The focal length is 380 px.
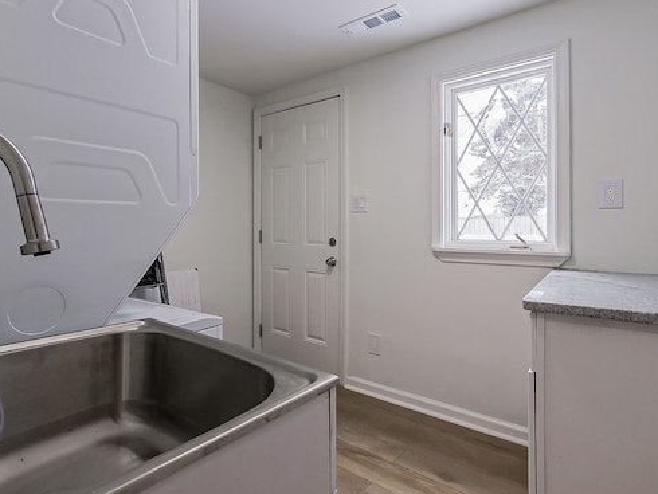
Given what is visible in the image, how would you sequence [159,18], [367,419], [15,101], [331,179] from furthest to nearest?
1. [331,179]
2. [367,419]
3. [159,18]
4. [15,101]

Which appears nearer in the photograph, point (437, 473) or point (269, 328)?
point (437, 473)

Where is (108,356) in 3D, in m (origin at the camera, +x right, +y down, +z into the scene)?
(-0.55, 0.27, 0.96)

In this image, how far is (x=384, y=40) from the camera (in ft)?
7.16

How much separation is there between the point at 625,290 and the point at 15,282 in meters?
1.73

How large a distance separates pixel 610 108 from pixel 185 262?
8.61ft

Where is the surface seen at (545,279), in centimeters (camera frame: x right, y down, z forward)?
(86, 13, 152)

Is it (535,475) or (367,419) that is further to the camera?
(367,419)

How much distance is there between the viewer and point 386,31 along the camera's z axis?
2074 mm

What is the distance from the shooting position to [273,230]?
10.00 ft

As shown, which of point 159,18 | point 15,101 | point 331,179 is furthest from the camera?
point 331,179

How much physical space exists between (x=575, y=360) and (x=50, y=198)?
138cm

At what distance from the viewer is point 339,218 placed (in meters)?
2.66

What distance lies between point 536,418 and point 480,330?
1.00m

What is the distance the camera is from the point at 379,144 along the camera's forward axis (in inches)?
95.8

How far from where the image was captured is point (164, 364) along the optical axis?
954 millimetres

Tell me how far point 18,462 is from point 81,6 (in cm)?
99

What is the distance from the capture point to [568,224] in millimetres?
1815

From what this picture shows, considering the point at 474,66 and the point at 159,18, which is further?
the point at 474,66

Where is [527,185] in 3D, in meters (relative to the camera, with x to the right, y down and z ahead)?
(1.05, -0.33, 1.98)

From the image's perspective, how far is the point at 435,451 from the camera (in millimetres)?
1939

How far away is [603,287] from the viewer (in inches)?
52.4

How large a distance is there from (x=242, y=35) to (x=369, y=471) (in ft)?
7.75
